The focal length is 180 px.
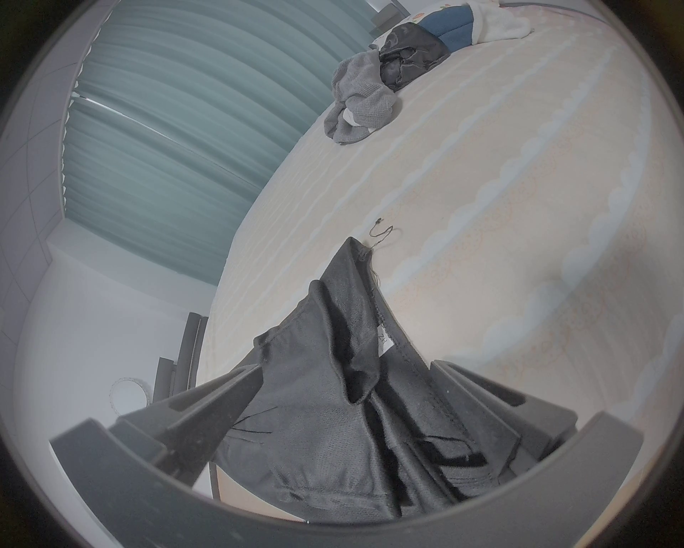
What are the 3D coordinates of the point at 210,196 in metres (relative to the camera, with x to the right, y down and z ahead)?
(-1.199, -0.713, 1.394)

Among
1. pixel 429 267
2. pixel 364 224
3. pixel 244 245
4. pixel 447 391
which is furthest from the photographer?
pixel 244 245

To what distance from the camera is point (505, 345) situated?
7.2 cm

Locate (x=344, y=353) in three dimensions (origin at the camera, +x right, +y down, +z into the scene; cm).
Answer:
(0.2, 5.9, 13.2)

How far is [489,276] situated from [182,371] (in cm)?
252.4

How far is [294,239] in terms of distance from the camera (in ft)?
1.049

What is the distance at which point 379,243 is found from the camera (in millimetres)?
166

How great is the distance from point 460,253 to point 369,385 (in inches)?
4.08

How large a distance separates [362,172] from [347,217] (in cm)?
7.7

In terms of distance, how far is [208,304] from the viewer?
208.8 cm

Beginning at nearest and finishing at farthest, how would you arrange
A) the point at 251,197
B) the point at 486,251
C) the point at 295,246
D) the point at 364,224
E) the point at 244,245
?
the point at 486,251 → the point at 364,224 → the point at 295,246 → the point at 244,245 → the point at 251,197

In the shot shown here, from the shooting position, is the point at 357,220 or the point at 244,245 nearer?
the point at 357,220

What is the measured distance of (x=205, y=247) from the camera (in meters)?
1.782

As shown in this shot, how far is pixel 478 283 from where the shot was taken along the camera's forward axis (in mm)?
94

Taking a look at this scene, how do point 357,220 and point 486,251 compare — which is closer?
point 486,251

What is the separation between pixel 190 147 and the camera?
1031 millimetres

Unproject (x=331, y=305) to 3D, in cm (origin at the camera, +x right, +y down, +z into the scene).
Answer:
(-1.0, 2.7, 16.4)

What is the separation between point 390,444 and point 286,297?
0.221 m

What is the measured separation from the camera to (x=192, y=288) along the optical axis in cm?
201.5

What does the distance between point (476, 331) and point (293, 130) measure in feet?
5.302

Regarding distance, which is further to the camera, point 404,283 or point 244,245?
point 244,245

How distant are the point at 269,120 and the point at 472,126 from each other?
4.993 ft

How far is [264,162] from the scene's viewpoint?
1300 mm
